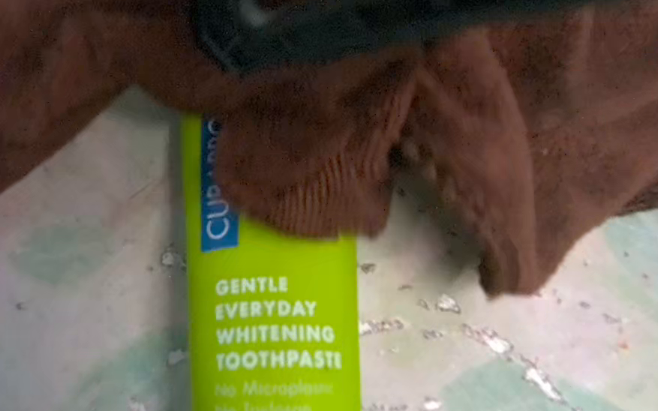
What's the range from the camera to the spot at (246, 326), in cm?
8.4 centimeters
What's the depth to the spot at (300, 366), in cm?
8.4 centimeters
Need the closer of the spot at (200, 336) and the spot at (581, 257) to the camera.
the spot at (200, 336)
Need depth of the spot at (422, 330) from the camera. I need it in cm.
11.1 centimeters
The spot at (175, 367): less than 20 centimeters from camera? Answer yes or no.
yes
Compute the depth of the spot at (454, 277) in camera coordinates. I need it in cm.
11.4 centimeters
